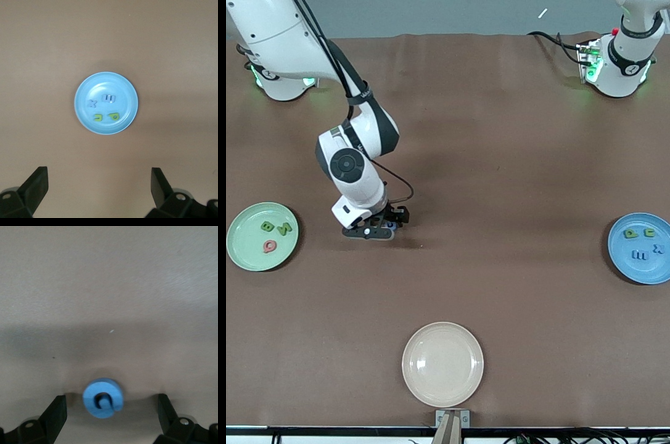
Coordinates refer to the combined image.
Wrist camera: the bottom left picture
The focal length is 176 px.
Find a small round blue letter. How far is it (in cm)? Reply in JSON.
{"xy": [103, 398], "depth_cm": 14.3}
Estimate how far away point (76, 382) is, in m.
0.15
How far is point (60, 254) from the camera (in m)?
0.14
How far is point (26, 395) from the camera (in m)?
0.15
